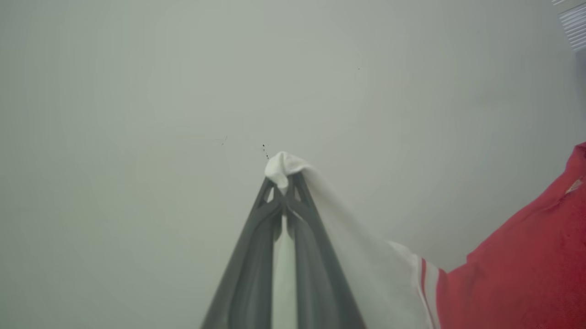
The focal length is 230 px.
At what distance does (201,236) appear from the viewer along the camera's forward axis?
18.39 inches

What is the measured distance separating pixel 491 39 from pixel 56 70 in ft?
3.425

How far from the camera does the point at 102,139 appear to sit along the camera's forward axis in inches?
18.20

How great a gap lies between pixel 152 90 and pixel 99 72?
10.4 centimetres

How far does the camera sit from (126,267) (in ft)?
1.441

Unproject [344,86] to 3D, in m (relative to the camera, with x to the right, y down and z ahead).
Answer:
(0.129, -0.178, 0.558)

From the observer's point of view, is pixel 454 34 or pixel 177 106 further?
pixel 454 34

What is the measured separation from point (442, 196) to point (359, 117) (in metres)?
0.287

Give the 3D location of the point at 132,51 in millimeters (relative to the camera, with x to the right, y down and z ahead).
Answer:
(-345, -227, 466)

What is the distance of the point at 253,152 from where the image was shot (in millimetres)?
506

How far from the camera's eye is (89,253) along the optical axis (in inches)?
17.05

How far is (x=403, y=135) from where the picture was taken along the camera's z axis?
0.560 m

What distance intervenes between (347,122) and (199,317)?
0.537 meters

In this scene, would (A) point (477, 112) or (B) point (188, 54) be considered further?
(A) point (477, 112)

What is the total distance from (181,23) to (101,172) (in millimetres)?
369

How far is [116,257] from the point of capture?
439 mm

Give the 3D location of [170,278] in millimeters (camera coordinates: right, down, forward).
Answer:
(-251, 250, 448)

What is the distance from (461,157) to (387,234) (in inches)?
11.44

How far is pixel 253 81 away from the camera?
1.726 feet

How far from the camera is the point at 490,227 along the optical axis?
558 millimetres

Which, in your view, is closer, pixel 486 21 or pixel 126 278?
pixel 126 278
